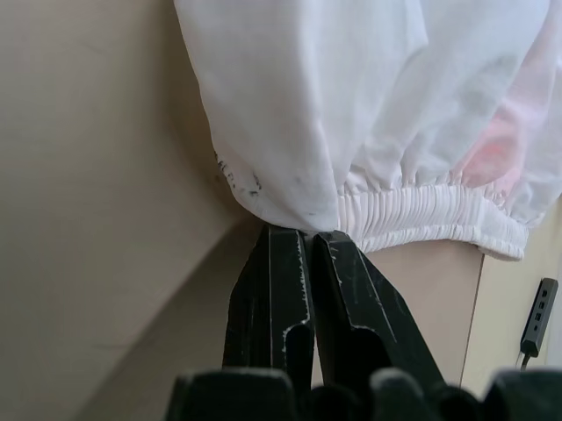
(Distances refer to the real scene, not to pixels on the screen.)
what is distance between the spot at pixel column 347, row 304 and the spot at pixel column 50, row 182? 6.1 centimeters.
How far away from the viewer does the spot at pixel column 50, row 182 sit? 6.5 centimeters.
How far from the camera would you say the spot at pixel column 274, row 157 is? 7.1 centimeters.
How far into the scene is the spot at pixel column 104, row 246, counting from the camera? 7.4 centimeters.
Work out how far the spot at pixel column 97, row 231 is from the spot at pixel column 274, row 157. 4.1 centimeters.
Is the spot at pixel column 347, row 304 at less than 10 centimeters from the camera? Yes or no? Yes.
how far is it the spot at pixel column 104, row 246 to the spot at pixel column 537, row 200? 19.0 centimeters.
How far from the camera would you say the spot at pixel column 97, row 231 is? 7.3 centimeters.
